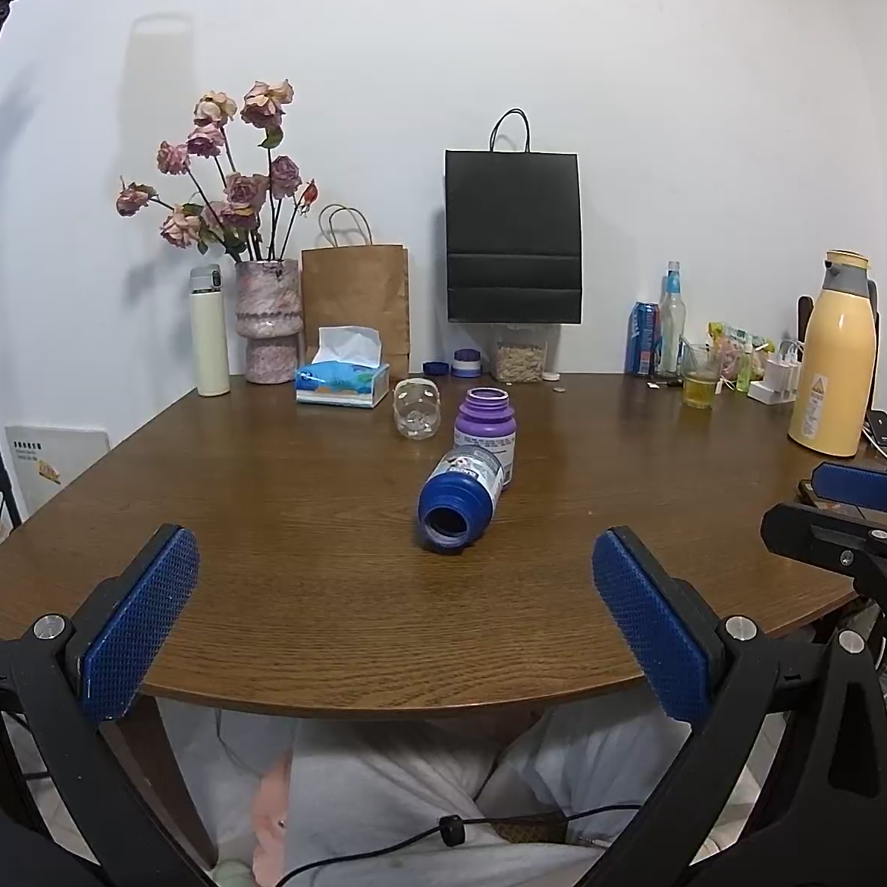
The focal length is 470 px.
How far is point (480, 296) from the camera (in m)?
0.82
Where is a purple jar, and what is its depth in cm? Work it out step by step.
Location: (483, 418)
Edge pixels: (454, 433), (514, 439)
Size in pixels = √((514 − 454)² + (439 − 433)²) = 60 px
Actual size ≈ 6.0 cm
Depth = focal length × actual size / size in pixels = 470 × 6.0 / 60 = 47.0 cm
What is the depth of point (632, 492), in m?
0.45
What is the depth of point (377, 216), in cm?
90.2
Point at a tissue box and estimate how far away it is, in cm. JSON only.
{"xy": [336, 383], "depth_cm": 73.1}
